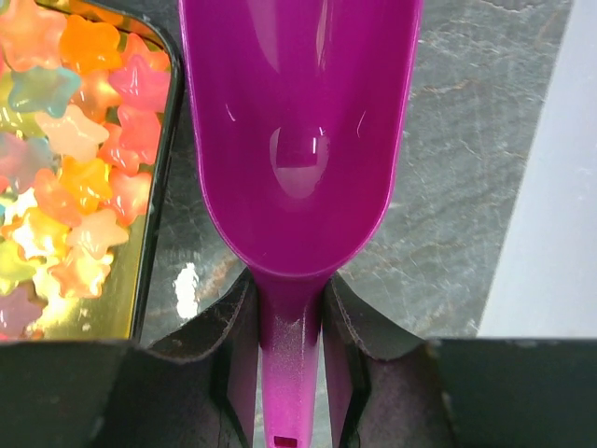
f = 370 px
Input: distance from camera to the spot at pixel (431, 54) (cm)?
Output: 17.2 centimeters
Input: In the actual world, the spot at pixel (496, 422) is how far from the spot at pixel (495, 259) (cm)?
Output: 23.0 centimeters
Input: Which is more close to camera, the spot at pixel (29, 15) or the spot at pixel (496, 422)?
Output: the spot at pixel (496, 422)
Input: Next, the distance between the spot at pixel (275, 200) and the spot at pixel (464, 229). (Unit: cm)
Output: 14.5 centimeters
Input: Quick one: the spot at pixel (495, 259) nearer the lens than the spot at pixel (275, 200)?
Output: no
